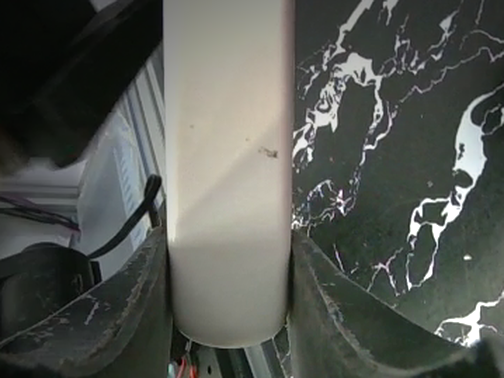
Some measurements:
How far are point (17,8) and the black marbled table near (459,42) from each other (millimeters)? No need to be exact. about 172mm
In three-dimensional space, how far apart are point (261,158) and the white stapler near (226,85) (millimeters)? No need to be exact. about 17mm
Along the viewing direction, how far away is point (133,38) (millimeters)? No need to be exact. about 166mm
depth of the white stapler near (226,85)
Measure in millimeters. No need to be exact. about 112mm
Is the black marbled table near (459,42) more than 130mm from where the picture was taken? yes
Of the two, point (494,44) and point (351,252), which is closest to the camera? point (494,44)
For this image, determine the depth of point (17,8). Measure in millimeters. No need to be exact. about 153mm
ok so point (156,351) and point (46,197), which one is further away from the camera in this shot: point (46,197)
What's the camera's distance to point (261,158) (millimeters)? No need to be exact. about 117mm
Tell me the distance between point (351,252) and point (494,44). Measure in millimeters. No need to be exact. about 120mm
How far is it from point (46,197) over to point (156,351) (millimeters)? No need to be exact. about 662mm
